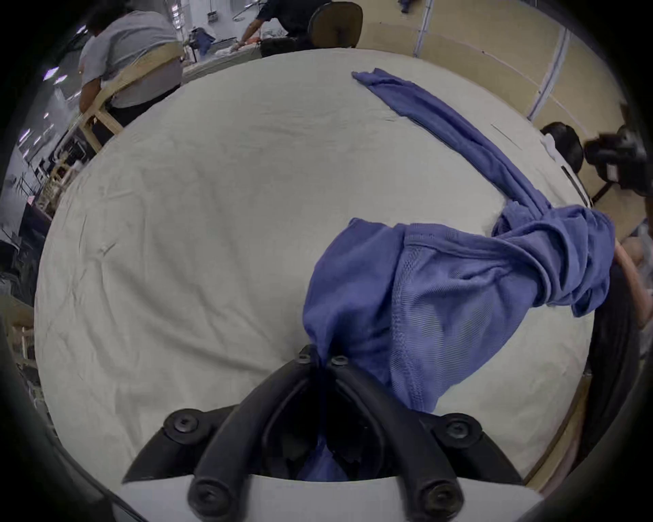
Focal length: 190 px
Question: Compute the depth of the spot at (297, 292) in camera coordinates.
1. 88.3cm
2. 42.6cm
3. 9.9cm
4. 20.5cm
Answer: 3

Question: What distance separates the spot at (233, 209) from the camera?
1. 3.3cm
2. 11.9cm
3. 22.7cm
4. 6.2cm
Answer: 2

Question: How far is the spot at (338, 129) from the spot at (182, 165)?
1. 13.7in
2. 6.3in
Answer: 2

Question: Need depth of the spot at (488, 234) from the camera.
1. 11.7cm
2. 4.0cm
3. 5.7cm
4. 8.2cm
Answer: 1

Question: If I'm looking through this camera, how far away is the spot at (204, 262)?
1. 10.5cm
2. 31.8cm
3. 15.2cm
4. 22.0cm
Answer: 1

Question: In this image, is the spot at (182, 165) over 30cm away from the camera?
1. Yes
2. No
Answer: 2

